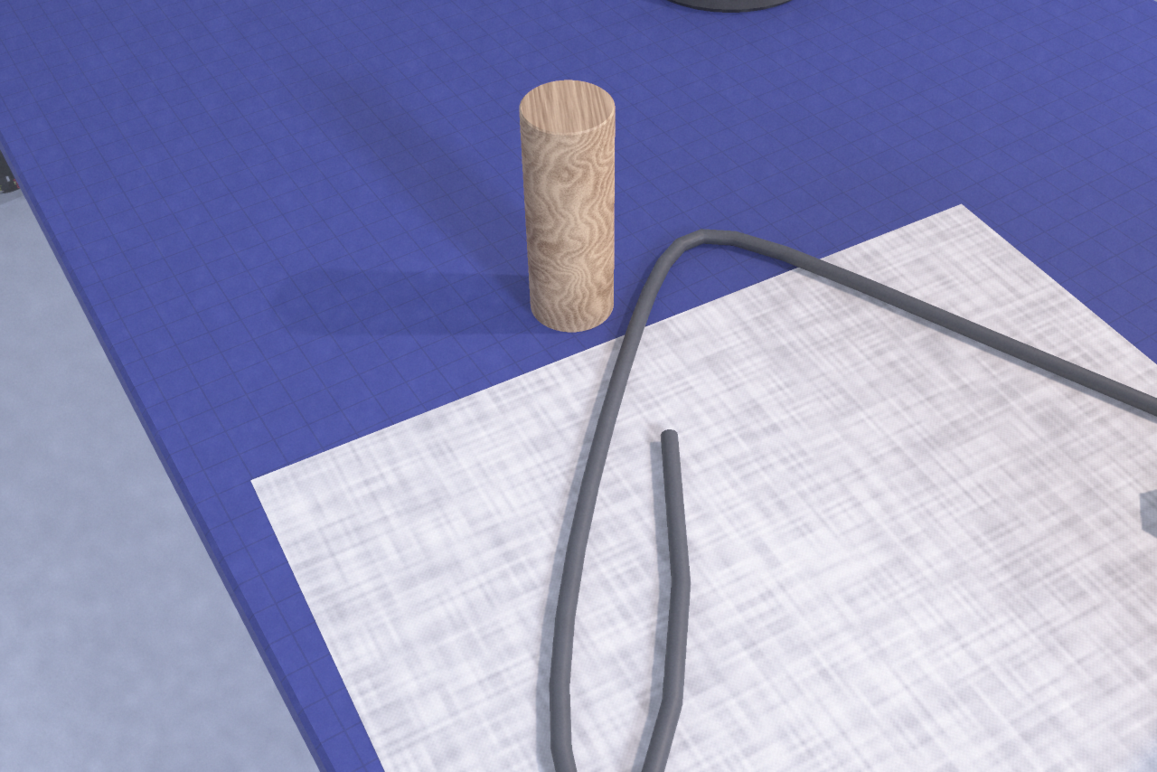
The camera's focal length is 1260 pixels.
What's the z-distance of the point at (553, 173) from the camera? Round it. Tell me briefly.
Approximately 17 in.
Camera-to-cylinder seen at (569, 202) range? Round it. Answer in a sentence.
Its depth is about 17 in.
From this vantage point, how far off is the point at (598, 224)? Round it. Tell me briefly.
Roughly 17 in from the viewpoint.
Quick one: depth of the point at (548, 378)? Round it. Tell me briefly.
18 in.
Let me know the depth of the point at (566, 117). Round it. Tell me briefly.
Looks like 16 in.
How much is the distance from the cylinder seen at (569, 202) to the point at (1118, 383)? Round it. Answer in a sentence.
The distance is about 8 in.
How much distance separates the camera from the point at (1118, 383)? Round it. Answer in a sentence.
It's 17 in away.
